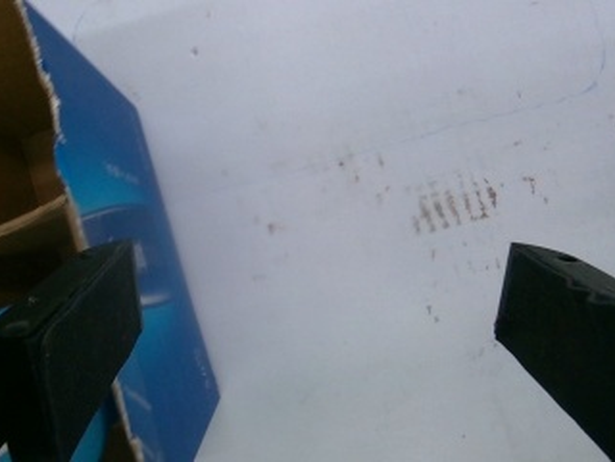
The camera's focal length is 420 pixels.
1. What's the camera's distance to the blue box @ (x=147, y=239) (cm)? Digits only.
25.8
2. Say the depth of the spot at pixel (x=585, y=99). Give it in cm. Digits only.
35.5
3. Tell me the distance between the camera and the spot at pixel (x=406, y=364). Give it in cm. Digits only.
34.5
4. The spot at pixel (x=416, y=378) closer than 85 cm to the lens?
Yes.
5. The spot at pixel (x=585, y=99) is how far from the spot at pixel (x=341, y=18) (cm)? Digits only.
20.9
